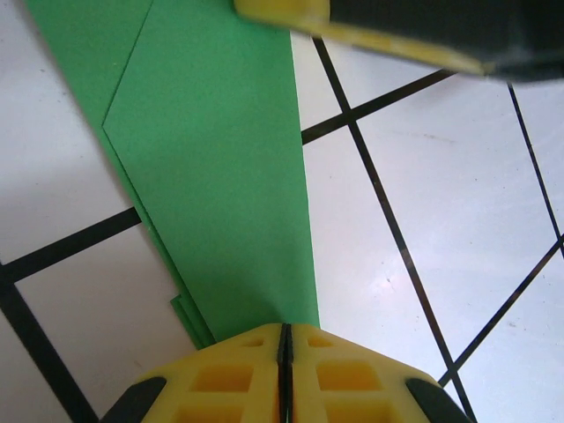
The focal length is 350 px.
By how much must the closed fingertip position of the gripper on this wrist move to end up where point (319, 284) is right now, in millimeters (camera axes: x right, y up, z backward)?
(10, 13, -9)

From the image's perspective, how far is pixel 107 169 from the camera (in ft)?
0.255

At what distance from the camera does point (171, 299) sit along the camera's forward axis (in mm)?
83

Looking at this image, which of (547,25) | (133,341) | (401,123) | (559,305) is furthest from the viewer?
(559,305)

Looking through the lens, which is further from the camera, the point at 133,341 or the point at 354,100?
the point at 354,100

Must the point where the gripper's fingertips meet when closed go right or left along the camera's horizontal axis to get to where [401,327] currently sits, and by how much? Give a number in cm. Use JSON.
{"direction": "right", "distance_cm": 4.0}

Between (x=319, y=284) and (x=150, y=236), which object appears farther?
(x=319, y=284)

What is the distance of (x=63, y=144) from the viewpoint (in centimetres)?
7.4

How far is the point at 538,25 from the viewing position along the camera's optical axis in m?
0.057

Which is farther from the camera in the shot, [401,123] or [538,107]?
[538,107]

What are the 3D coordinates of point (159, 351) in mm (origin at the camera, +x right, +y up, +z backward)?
(-28, -32, -81)

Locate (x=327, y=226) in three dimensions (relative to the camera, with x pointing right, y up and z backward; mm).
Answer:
(14, -4, -105)

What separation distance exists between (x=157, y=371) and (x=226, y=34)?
0.267 ft

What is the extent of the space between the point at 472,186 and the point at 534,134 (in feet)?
0.194

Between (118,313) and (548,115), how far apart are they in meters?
0.212

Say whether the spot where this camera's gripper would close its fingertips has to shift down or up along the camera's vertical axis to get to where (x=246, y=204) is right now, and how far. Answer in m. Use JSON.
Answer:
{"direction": "up", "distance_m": 0.036}

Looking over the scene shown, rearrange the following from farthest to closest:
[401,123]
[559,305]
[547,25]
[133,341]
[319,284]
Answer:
1. [559,305]
2. [401,123]
3. [319,284]
4. [133,341]
5. [547,25]

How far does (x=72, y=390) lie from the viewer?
7.2 cm

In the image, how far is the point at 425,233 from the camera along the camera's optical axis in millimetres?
126

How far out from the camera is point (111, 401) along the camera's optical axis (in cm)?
7.5

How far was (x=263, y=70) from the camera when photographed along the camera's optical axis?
96 mm

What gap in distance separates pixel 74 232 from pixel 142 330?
0.027 meters

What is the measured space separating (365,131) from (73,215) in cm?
8.8

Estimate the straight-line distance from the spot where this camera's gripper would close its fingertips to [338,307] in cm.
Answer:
2.1

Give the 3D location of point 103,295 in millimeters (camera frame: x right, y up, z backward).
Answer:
(-39, -18, -76)

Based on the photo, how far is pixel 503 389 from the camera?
14.3cm

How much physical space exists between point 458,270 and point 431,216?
0.025 m
